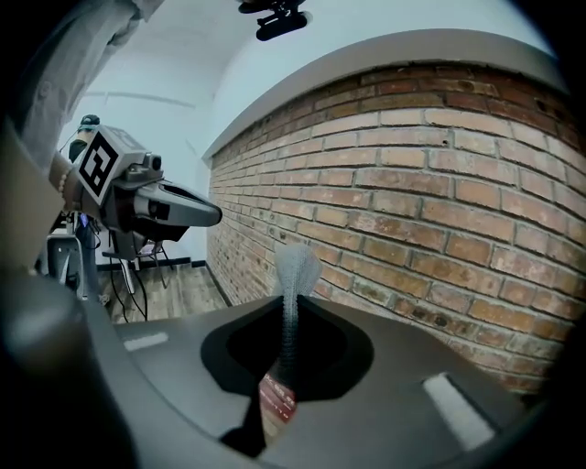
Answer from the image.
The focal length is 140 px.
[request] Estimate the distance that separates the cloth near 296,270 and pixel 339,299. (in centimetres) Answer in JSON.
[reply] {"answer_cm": 36.1}
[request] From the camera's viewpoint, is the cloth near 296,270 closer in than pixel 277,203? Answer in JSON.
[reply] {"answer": true}
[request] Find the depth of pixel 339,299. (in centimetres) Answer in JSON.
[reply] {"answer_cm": 38.8}
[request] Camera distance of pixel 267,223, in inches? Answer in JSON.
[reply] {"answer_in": 25.1}
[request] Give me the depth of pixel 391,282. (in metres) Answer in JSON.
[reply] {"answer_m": 0.288}
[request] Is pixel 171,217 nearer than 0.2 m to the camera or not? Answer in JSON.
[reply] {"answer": true}
